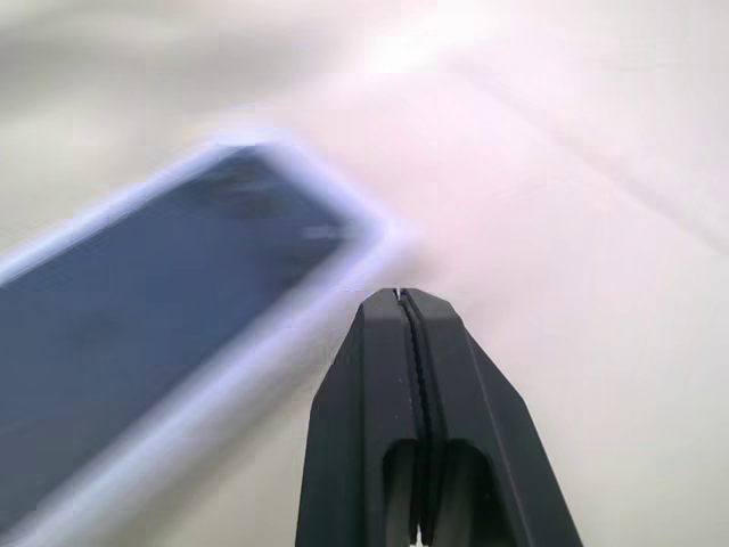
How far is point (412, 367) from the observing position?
7.0 centimetres

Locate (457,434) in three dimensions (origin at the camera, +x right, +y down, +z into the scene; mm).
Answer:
(13, 21, 58)

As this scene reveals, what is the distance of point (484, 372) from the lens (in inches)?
2.75

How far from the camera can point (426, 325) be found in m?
0.07

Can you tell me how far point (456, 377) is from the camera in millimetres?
66

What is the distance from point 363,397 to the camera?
2.45 inches

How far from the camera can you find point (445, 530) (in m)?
0.06

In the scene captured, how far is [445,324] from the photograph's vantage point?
0.07 meters

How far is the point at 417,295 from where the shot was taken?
88 millimetres

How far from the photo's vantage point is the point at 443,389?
64 mm

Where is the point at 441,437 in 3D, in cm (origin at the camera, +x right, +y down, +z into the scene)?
(1.1, 2.2, 5.9)
